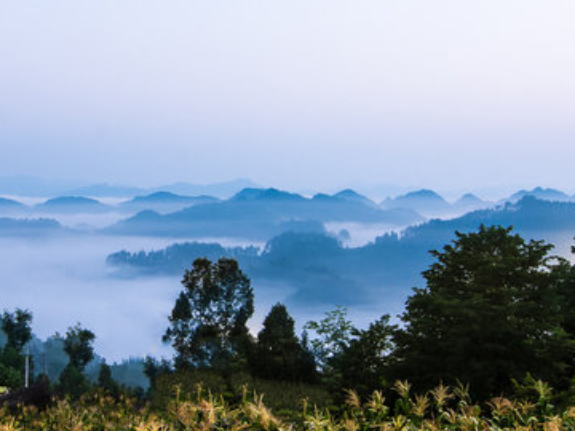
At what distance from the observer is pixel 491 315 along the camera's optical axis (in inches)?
501

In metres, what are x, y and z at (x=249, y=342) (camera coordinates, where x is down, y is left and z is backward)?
(4.67, 1.47, -26.39)

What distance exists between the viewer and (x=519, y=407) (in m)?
5.44

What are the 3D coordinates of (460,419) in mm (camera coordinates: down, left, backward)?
(1174, -960, -4382)

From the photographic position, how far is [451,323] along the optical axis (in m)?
13.3

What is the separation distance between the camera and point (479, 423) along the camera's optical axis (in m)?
4.50

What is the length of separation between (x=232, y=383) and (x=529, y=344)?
12.7m

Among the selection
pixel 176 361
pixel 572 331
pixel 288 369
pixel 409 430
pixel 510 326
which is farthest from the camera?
pixel 176 361

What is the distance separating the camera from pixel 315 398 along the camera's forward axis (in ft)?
62.4

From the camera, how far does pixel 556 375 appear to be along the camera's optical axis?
12.2 meters

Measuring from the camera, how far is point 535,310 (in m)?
13.1

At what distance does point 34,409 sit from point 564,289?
16667 mm

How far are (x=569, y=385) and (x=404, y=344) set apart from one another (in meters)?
4.04

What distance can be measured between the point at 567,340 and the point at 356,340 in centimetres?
404

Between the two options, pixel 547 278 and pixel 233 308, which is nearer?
pixel 547 278

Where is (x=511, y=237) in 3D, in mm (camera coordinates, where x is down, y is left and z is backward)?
(415, -4180, -14866)

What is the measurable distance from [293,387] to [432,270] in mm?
9266

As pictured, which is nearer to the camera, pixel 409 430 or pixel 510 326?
pixel 409 430

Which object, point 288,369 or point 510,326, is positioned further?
point 288,369

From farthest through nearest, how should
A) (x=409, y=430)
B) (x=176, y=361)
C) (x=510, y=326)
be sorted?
(x=176, y=361) > (x=510, y=326) > (x=409, y=430)

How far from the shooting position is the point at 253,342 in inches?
1042

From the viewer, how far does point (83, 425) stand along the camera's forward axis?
4.50 m

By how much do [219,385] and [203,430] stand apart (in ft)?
61.2
